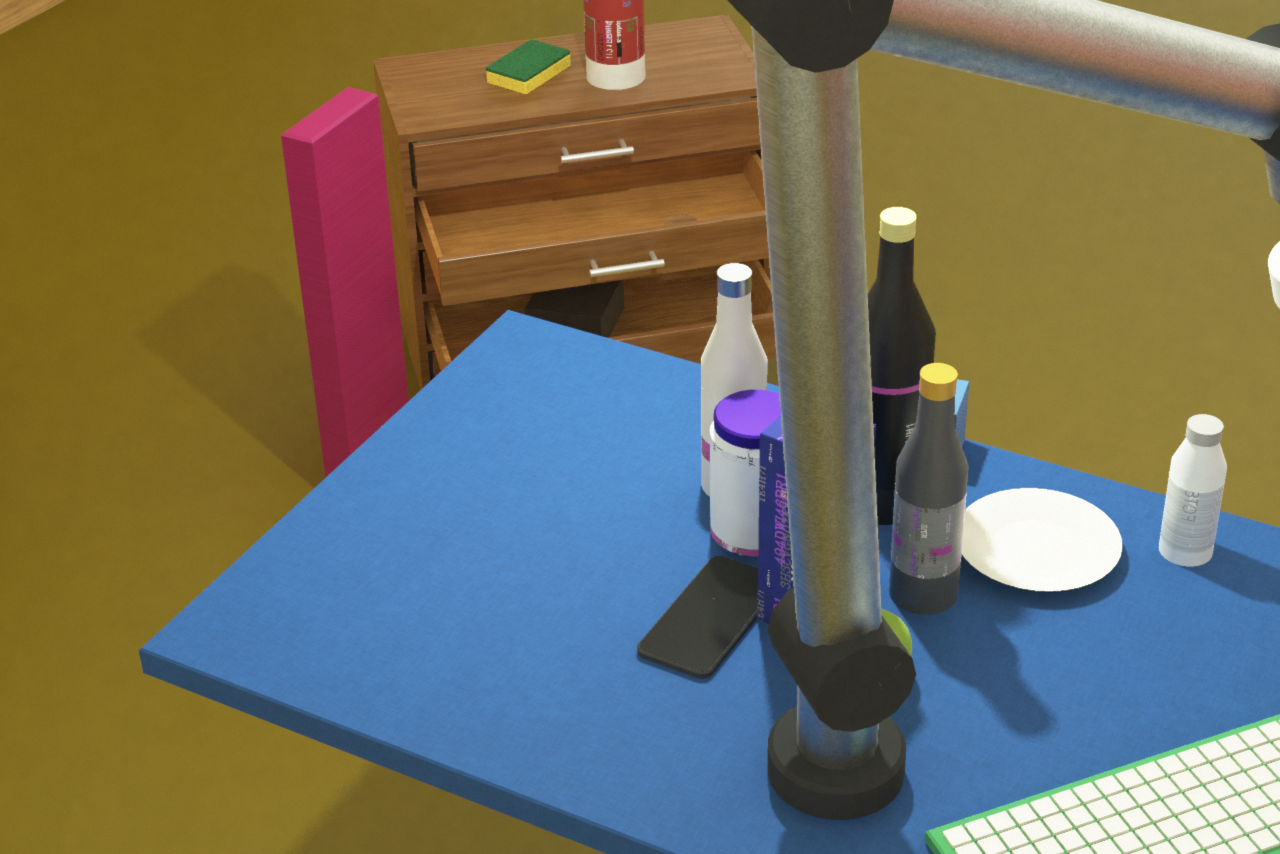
Behind the phone at x=705, y=619, at a greater camera distance, sits the point at x=1145, y=426, by one hundred forty-two centimetres.
Behind the plate at x=1040, y=539, at a greater camera distance, sits the point at x=302, y=495, by one hundred twenty-four centimetres.
The plate at x=1040, y=539 and the bottle at x=1194, y=494 sit about fifteen centimetres from each other.
Measured from the camera, the bottle at x=1194, y=494 is one hundred eighty-nine centimetres away.
The picture puts the point at x=420, y=625 at a depth of one hundred eighty-nine centimetres.
The distance separating the point at x=420, y=625 and the phone at x=705, y=619 is roughly twenty-five centimetres.
